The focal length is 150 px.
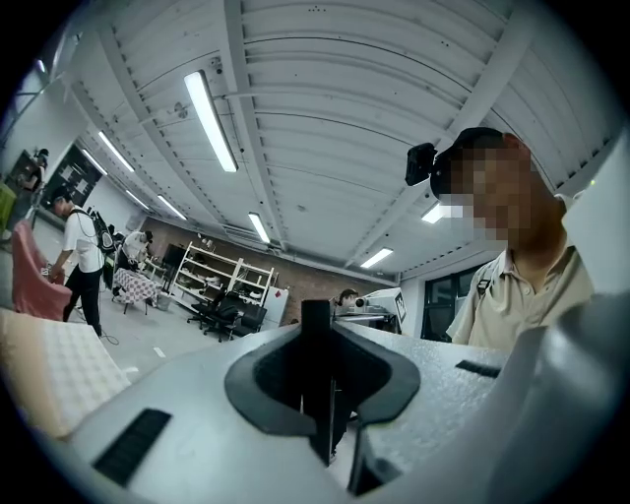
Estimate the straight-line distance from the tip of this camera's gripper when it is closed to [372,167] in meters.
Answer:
1.900

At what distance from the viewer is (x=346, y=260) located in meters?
4.417

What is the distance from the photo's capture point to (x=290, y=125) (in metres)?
1.319

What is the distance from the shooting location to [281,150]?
1643 millimetres

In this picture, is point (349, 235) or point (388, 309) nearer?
point (388, 309)

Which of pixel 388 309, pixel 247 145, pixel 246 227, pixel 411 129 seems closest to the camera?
pixel 388 309

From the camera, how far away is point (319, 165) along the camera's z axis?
1.756 m

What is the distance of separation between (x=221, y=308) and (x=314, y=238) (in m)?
2.890

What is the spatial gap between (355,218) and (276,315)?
3046mm

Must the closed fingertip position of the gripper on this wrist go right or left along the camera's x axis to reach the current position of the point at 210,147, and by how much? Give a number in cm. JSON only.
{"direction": "left", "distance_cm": 160.9}

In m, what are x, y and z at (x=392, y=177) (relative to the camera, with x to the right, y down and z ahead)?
(0.939, -0.875, 1.603)

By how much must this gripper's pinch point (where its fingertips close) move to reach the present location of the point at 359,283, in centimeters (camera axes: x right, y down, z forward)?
(141.6, 108.5, 450.5)

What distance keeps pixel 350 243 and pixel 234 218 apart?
3.196 meters

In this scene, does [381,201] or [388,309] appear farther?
[381,201]

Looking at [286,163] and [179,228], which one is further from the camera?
[179,228]

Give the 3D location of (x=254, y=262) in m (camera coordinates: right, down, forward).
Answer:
(-1.984, 0.438, 4.597)

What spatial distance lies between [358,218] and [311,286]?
2752 millimetres

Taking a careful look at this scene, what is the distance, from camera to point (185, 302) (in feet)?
11.554

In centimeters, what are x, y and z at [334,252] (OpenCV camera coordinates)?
(53.0, 10.4, 421.3)

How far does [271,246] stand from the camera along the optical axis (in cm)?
444.7

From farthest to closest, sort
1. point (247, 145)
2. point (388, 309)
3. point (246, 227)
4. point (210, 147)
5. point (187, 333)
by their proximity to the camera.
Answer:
point (246, 227), point (187, 333), point (210, 147), point (247, 145), point (388, 309)

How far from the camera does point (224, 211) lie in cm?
357.4

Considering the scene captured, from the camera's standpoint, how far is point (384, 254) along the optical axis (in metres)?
2.707

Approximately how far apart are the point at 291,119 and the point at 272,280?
406.0 cm

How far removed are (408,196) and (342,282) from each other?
3.450 meters

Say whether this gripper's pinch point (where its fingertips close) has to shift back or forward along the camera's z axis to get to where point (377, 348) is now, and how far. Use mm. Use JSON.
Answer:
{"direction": "back", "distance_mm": 40}

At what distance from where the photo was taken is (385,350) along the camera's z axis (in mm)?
67
